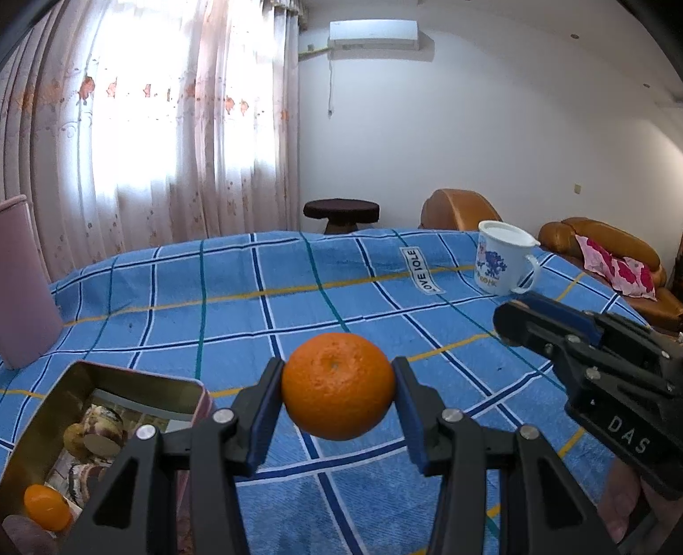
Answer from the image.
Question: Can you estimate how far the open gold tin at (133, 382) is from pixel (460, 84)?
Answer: Around 2773 millimetres.

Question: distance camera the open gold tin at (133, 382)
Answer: The depth is 148 millimetres.

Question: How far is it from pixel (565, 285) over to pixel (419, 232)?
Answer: About 272 millimetres, straight-line.

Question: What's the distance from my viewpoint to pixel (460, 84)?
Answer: Approximately 1819 millimetres.

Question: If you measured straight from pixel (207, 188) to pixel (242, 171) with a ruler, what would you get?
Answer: I'd say 411 millimetres.

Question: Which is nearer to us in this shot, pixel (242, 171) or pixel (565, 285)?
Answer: Pixel (565, 285), it seems.

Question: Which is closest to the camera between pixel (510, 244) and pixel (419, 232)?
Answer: Pixel (510, 244) is closer.

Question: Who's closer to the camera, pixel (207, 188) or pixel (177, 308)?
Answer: Pixel (177, 308) is closest.

